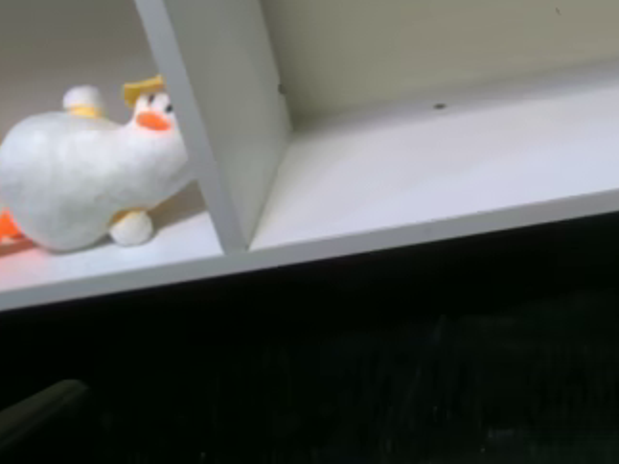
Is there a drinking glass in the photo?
No, there is no drinking glass in view.
What's the distance to pixel (x=217, y=388) from the camera position? Write numbers in words.
thirty-eight centimetres
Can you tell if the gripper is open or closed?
It can't be told for sure, since only what may be one finger shows at the lower left edge.
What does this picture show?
A white plush duck with an orange beak and a yellow hat lies in the left compartment of a white shelf, next to an empty compartment, with a dark area below.
